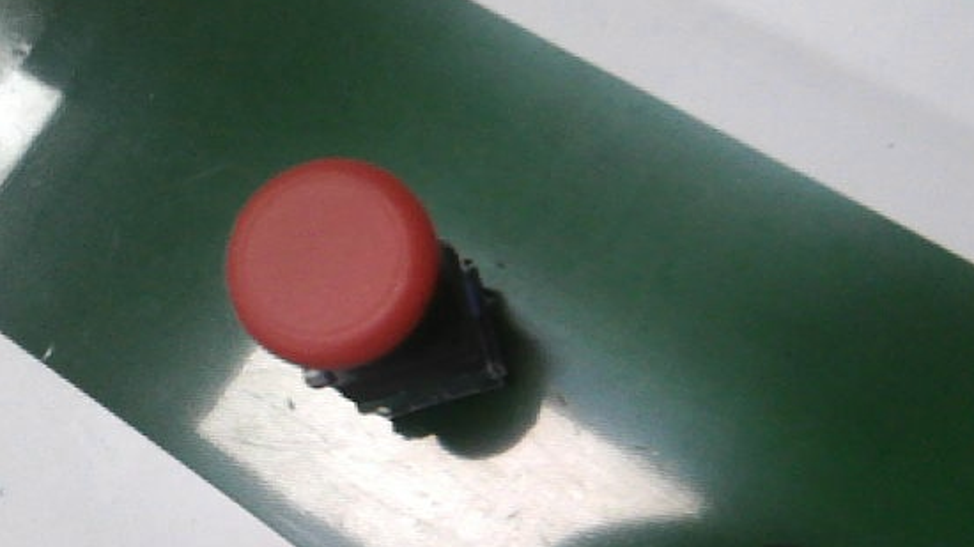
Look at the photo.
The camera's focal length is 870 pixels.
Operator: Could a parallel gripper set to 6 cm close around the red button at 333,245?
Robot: yes
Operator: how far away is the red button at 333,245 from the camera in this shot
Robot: Close to 11.2 cm.
